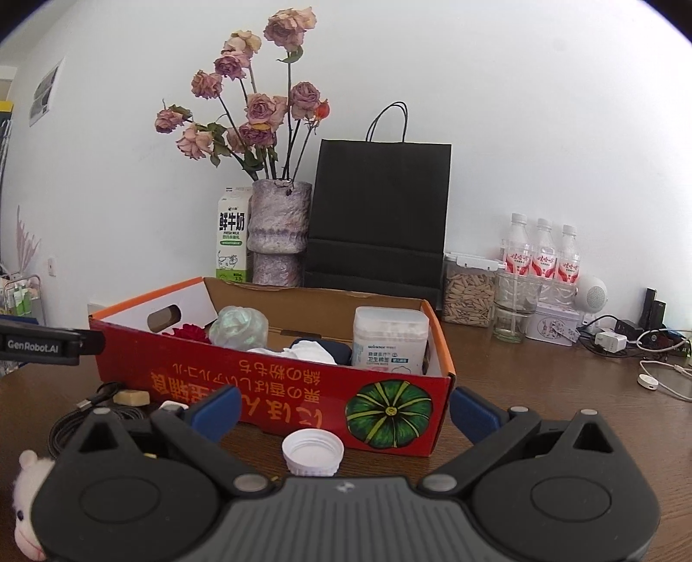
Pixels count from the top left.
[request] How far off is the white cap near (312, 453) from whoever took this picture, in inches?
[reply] 7.9 in
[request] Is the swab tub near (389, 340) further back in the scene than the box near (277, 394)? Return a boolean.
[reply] True
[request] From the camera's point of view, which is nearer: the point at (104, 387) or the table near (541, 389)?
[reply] The point at (104, 387)
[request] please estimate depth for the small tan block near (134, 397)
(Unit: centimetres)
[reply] 22.6 cm
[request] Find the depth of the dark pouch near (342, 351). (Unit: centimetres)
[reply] 34.0 cm
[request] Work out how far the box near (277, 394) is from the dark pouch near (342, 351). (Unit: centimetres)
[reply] 13.0 cm
